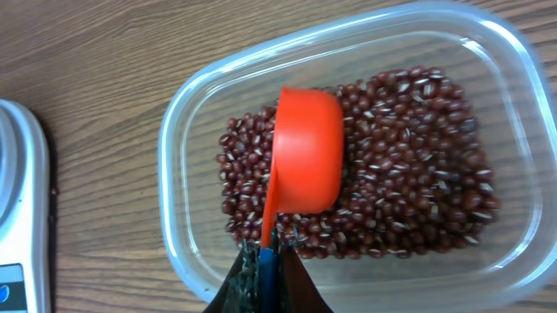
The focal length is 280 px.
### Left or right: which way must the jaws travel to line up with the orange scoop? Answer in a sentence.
Aligning the TCP with the orange scoop requires a shift to the right.

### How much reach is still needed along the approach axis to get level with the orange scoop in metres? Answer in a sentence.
Counting only the direction the gripper points, the orange scoop is ahead of the jaw tips by 0.030 m.

